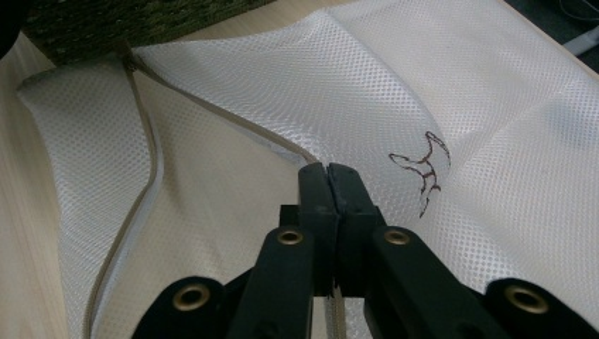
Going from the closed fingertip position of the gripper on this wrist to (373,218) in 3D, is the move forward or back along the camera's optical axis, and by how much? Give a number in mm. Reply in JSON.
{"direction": "back", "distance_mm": 32}

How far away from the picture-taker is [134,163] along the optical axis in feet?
0.71

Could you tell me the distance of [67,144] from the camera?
21.6 cm

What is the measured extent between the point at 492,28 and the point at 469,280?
26.7 centimetres

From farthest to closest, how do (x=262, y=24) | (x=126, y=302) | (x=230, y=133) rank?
(x=262, y=24) → (x=230, y=133) → (x=126, y=302)

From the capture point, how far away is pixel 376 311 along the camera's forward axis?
72mm

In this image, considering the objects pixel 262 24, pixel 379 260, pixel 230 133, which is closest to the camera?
pixel 379 260

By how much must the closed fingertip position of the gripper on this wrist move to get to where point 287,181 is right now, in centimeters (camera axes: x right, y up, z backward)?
(-1.8, -0.3, -12.2)

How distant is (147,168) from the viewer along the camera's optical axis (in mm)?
216

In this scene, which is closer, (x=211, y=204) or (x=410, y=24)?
(x=211, y=204)

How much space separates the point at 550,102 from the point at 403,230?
1.020ft

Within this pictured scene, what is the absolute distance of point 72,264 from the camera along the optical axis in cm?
19.7

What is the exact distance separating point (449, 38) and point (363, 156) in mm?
193

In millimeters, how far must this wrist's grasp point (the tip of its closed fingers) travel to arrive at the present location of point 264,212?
117

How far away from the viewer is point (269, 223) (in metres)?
0.22

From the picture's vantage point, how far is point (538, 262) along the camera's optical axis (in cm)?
22.2

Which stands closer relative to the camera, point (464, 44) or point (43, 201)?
point (43, 201)

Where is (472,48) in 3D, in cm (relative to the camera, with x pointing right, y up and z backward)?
(17.7, 12.3, -31.2)

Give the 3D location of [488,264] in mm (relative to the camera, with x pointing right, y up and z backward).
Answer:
(136, -69, -219)

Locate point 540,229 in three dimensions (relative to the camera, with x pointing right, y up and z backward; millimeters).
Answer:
(185, -46, -233)

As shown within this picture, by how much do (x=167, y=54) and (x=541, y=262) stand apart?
1.093 feet

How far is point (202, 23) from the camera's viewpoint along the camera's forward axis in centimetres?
30.0

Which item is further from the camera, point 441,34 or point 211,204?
point 441,34

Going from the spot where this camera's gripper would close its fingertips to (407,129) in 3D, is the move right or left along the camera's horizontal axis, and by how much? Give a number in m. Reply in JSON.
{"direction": "right", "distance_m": 0.078}

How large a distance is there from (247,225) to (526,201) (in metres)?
0.22

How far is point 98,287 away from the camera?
7.36 inches
